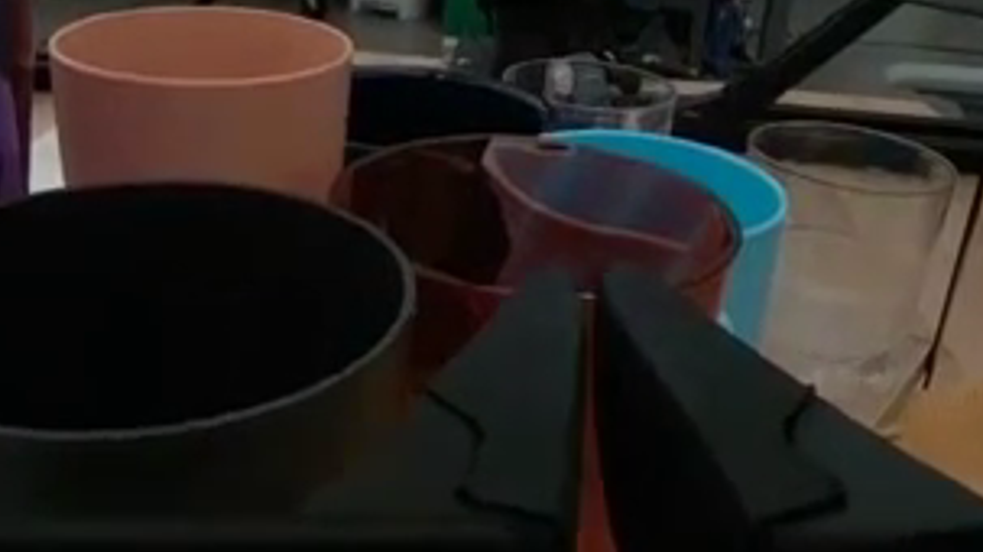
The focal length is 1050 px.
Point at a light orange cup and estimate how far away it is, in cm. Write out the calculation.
Position in the image: (199, 92)
Endpoints: (57, 92), (346, 107)
Apparent span = √((346 - 57)² + (107 - 92)²) = 289 px
True span ≈ 7.0 cm
Depth = focal length · true span / apparent span = 1050 · 7.0 / 289 = 25.4 cm
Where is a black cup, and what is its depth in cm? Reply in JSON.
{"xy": [121, 355], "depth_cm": 18.5}
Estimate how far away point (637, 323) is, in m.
0.089
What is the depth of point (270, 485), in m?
0.125
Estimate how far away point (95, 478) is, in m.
0.118
